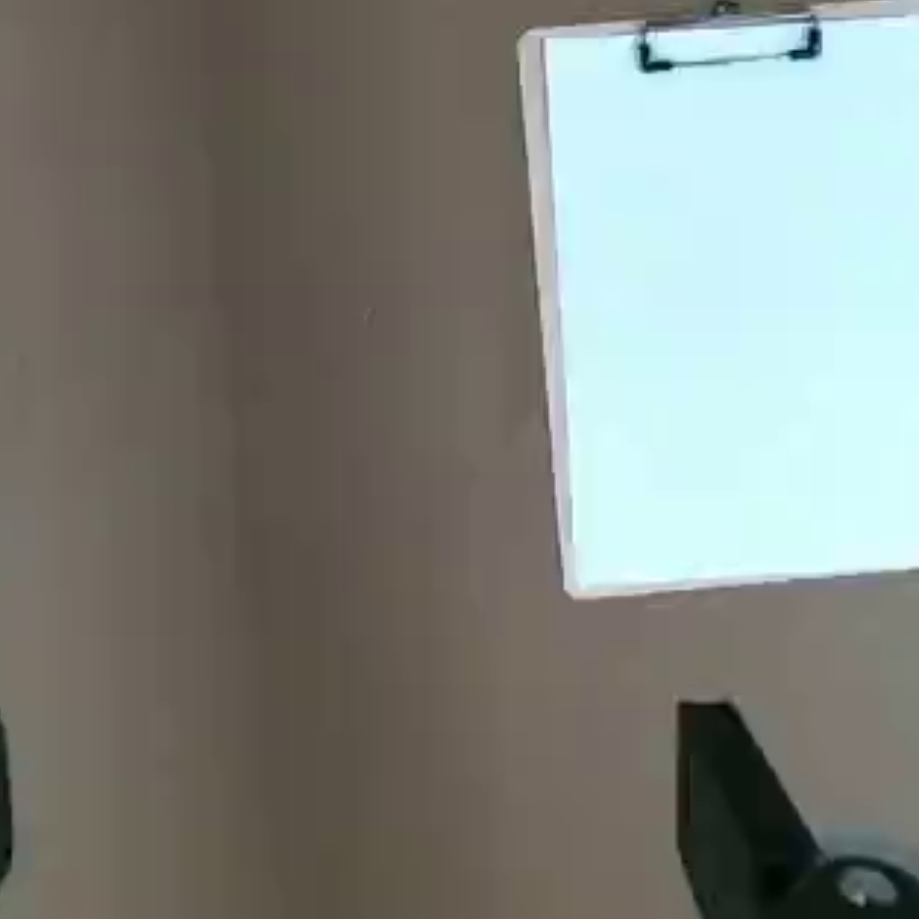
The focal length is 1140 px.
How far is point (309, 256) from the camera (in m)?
0.616
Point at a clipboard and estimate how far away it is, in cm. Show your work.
Position in the image: (735, 162)
Edge pixels: (724, 1), (772, 580)
Apparent span = sqrt((772 - 724)**2 + (580 - 1)**2) = 581 px
Physical span ~ 31.7 cm
Distance = focal length * physical span / apparent span = 1140 * 31.7 / 581 = 62.2 cm
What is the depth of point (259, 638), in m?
0.627
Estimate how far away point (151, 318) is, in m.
0.618
